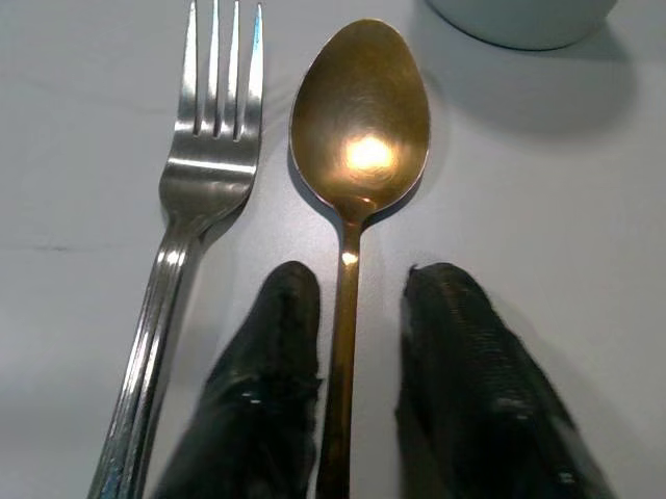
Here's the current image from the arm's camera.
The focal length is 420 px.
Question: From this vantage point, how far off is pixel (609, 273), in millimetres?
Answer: Around 110 mm.

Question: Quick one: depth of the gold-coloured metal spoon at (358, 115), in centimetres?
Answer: It's 12.2 cm away.

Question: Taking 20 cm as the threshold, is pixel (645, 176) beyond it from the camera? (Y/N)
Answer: N

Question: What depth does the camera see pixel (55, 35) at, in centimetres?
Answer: I'd say 13.0 cm.

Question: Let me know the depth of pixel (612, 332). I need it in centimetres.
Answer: 10.4 cm from the camera.

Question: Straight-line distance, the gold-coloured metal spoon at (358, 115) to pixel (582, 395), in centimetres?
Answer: Roughly 9.2 cm.

